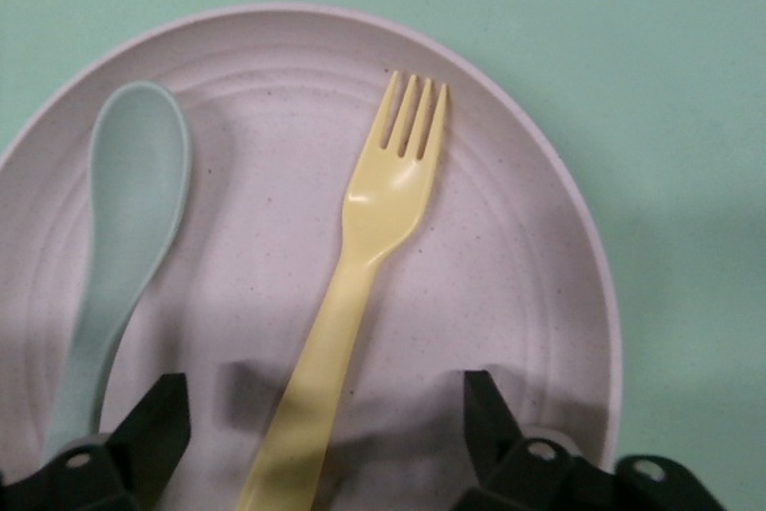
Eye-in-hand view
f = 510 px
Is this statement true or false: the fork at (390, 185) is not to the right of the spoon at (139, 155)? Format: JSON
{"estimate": "false"}
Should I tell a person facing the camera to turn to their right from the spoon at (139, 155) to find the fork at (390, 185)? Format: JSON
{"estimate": "no"}
